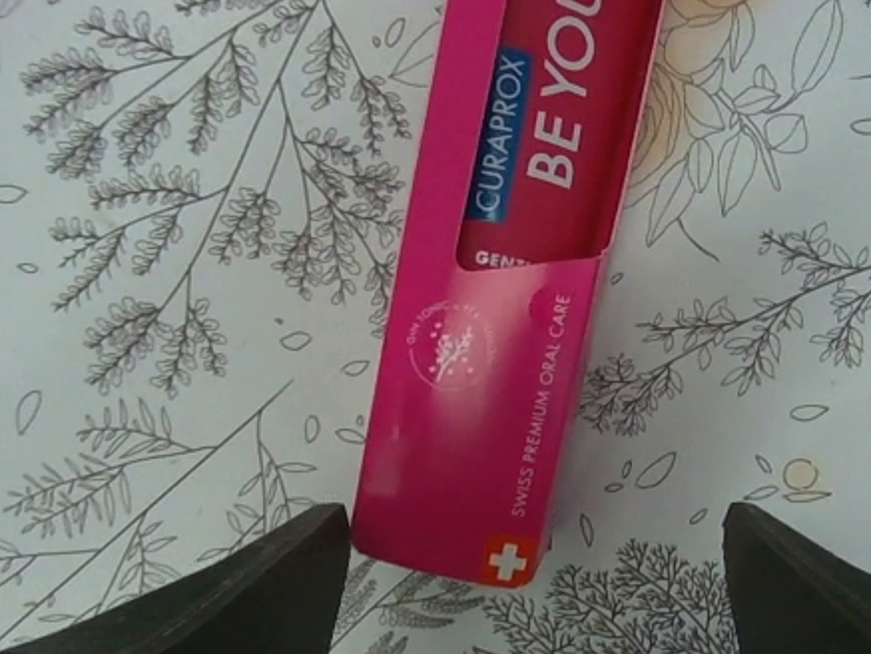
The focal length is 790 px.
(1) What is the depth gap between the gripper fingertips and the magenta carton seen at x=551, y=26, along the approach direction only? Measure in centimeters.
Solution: The magenta carton seen at x=551, y=26: 6.4cm.
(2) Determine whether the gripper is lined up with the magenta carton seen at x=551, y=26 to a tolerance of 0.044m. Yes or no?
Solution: no
